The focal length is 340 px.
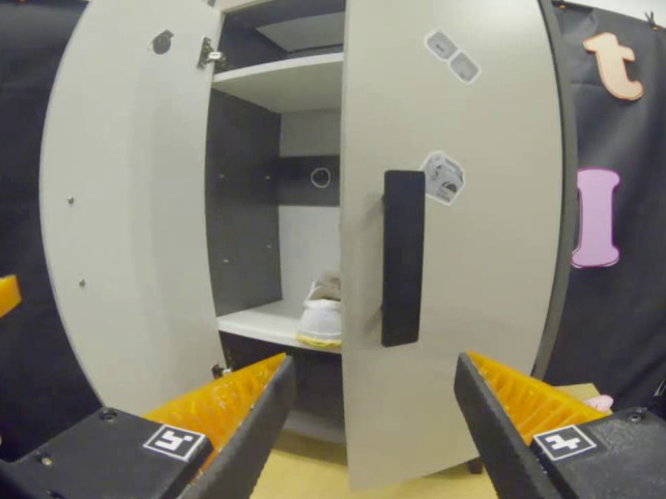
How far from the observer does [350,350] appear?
0.998ft

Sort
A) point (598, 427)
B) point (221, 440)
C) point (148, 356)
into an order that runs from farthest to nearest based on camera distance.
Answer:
point (148, 356), point (221, 440), point (598, 427)

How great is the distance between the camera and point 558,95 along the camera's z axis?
274 millimetres

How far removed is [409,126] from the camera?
0.902 ft

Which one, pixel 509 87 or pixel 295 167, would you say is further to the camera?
pixel 295 167

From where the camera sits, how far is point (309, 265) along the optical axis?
74.9 cm

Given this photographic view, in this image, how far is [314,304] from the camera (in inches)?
17.80

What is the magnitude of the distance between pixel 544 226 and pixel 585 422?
11.92 inches

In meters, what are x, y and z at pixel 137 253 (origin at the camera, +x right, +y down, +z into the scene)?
(-0.246, 0.009, 0.362)

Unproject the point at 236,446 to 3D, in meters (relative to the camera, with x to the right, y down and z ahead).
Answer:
(-0.032, 0.069, 0.082)

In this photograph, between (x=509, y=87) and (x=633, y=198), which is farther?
(x=633, y=198)

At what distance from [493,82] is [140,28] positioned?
440mm

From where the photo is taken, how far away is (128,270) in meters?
0.350

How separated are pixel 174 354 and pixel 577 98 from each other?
120.5 centimetres

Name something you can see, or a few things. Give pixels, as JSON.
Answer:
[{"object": "black bar handle", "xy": [403, 259]}]

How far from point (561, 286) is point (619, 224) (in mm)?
692

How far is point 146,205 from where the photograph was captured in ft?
1.220

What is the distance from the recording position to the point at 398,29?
256 millimetres
